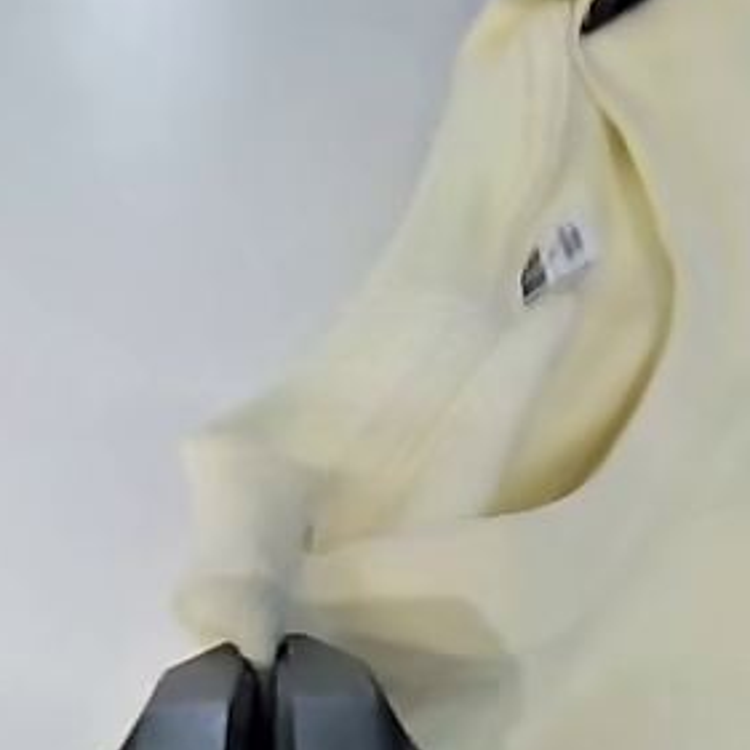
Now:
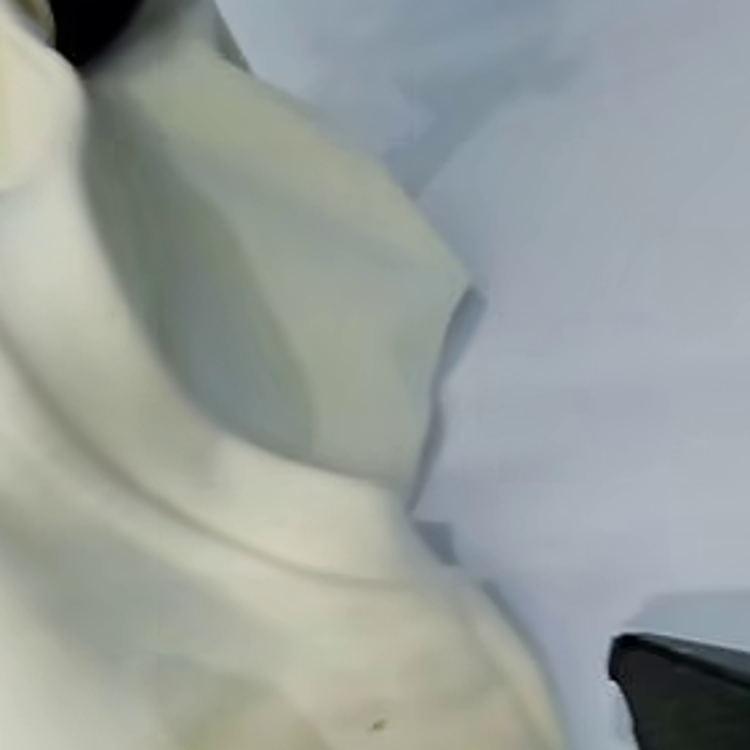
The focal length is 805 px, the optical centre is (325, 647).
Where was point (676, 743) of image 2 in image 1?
on the gripper
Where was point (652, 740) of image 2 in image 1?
on the gripper
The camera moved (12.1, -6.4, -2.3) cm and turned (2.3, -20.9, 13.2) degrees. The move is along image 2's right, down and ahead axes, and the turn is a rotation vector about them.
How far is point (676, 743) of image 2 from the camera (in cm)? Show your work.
Same point in image 1: it moves with the camera, so can't triangulate
Depth ≈ 8.7 cm
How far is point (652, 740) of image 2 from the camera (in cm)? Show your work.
Same point in image 1: it moves with the camera, so can't triangulate
Depth ≈ 9.2 cm
